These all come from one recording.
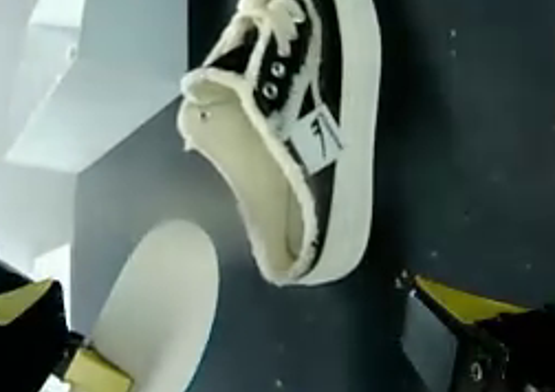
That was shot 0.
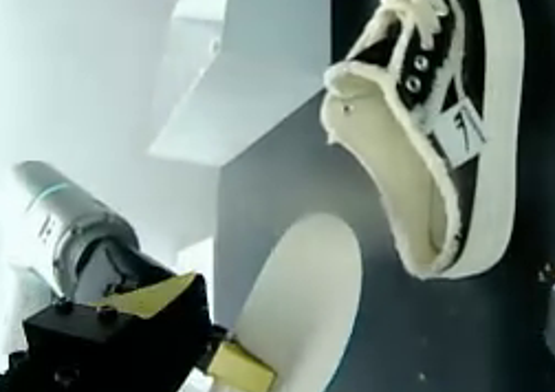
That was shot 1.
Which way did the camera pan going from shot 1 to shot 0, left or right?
right

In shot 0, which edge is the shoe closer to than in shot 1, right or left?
left

